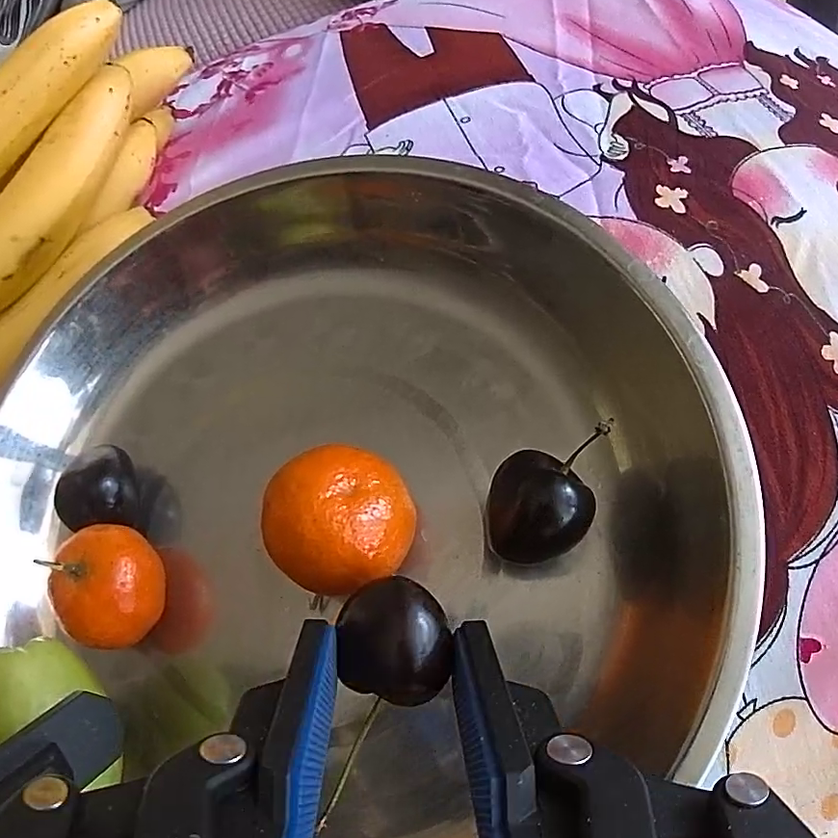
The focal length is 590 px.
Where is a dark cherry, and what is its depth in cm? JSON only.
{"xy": [394, 635], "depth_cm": 11.4}
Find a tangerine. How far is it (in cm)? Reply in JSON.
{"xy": [340, 517], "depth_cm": 13.4}
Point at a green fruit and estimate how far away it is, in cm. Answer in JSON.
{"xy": [19, 683], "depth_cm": 12.1}
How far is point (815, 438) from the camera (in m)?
0.138
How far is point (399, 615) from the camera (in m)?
0.116
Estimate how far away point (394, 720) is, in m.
0.145
